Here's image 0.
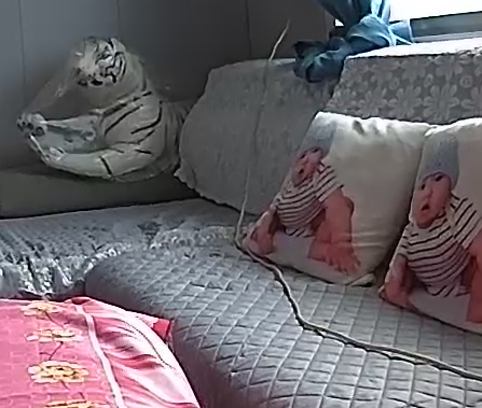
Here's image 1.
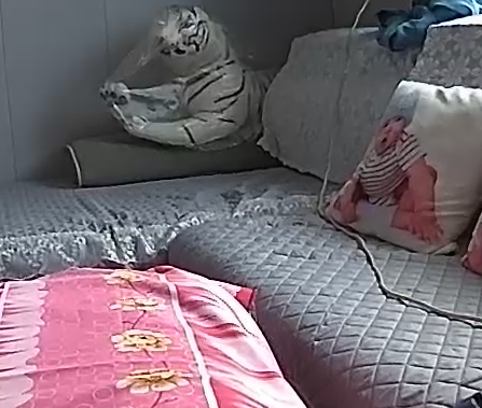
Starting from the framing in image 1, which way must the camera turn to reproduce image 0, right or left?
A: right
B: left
A
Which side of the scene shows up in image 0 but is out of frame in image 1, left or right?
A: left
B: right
B
